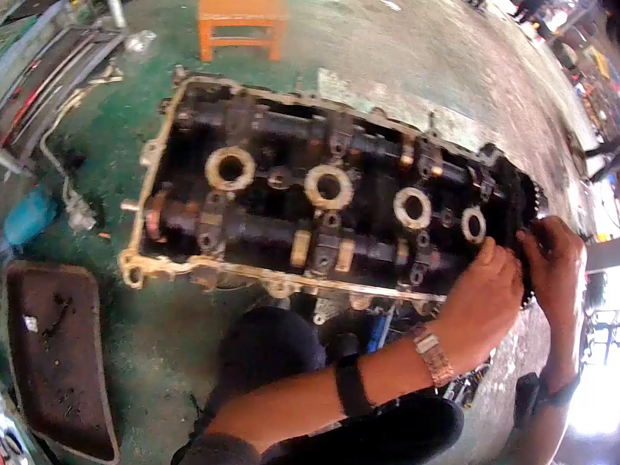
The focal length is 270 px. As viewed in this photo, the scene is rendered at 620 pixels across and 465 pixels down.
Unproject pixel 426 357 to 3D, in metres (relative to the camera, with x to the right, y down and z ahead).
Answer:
(0.100, 0.102, 0.190)

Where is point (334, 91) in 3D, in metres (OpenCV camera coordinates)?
(0.104, -0.520, 0.889)

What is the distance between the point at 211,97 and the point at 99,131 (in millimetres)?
758

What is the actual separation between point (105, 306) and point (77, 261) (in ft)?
0.52

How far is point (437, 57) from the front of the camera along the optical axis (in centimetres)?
114.0

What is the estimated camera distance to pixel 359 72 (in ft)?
3.11

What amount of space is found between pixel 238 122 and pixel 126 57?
3.117 feet

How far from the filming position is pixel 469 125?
1.05 metres

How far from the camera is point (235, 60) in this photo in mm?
802

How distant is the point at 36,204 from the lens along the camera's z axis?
495 mm

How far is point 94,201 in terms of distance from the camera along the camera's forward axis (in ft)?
1.97

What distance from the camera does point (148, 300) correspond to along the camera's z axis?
1.978 ft

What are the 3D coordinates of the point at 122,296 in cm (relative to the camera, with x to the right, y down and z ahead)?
(-51.6, 17.9, 58.7)

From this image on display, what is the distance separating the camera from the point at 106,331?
0.57m

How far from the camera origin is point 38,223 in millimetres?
484

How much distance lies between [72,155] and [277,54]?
0.88 metres
